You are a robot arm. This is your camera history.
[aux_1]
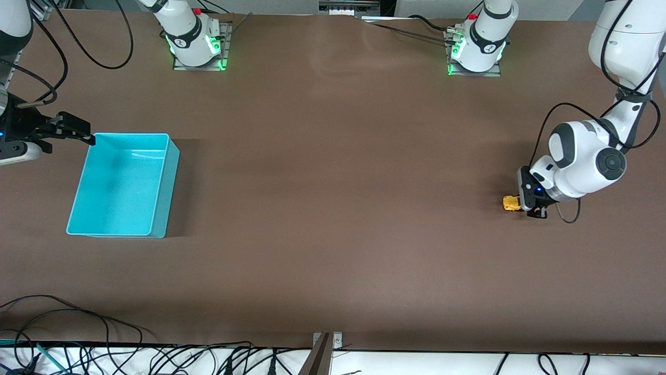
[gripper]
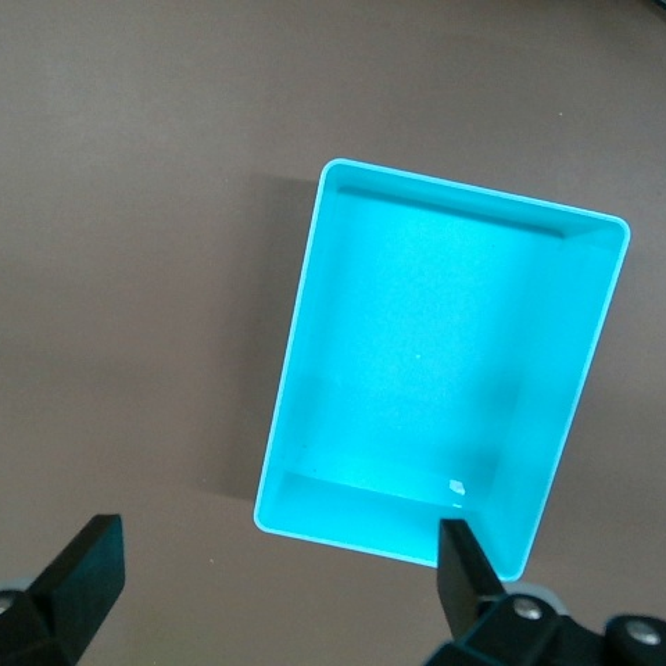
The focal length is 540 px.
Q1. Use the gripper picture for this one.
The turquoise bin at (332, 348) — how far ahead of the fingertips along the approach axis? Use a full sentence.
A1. The forward distance from the fingertips along the approach axis to the turquoise bin at (332, 348) is 379 mm.

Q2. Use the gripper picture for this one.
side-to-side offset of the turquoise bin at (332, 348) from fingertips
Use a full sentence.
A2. The left/right gap between the gripper fingers and the turquoise bin at (332, 348) measures 26 mm right.

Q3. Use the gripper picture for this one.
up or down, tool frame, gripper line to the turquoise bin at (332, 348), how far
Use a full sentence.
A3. In the gripper's own frame, the turquoise bin at (332, 348)'s up/down displacement from the approach line is 2 mm up.

